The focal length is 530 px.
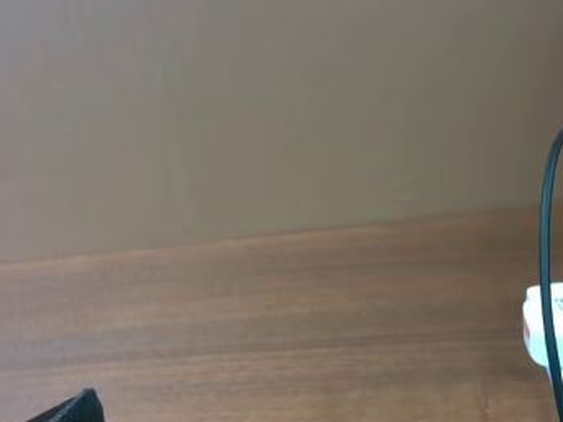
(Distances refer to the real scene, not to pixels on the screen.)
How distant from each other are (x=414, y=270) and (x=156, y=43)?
36.5 centimetres

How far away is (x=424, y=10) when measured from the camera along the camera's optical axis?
21.16 inches

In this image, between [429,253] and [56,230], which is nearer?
[429,253]

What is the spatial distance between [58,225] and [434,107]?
1.593ft

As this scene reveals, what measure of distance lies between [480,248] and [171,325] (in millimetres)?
312

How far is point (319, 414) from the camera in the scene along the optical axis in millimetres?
361

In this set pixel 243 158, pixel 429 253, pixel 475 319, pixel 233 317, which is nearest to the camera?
pixel 475 319

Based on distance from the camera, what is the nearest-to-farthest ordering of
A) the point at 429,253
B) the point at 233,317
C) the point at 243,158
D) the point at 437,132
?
the point at 233,317 < the point at 429,253 < the point at 437,132 < the point at 243,158

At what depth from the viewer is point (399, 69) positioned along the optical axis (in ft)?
1.852

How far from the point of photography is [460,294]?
0.456 m

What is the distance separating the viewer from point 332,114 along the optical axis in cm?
59.7

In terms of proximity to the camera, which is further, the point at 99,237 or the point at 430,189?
the point at 99,237

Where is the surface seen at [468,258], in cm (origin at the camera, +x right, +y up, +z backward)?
(18.8, -4.8, -51.2)

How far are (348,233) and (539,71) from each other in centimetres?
27.6

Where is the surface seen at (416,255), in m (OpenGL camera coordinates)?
(0.140, -0.046, -0.539)

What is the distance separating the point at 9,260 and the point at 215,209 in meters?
0.292

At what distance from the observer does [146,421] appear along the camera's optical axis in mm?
395

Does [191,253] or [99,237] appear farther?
[99,237]

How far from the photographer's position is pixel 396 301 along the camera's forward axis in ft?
1.534

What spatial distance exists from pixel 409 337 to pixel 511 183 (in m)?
0.275

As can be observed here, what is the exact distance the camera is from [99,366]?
47.3 cm

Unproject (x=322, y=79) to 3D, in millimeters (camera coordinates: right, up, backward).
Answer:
(47, 142, -583)

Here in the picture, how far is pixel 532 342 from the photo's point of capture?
1.088ft
